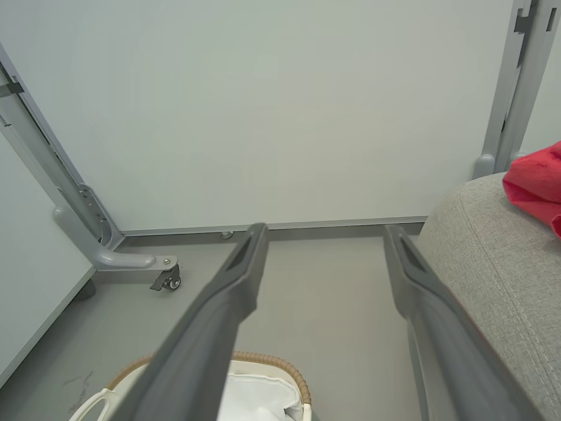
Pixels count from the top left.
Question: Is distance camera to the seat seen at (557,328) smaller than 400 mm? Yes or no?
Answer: Yes

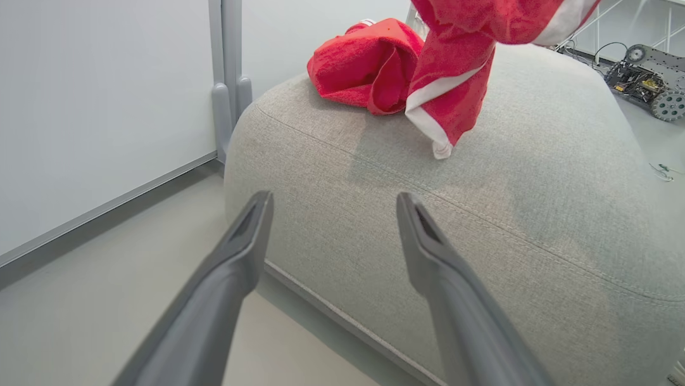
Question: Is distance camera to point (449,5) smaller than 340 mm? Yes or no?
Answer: Yes

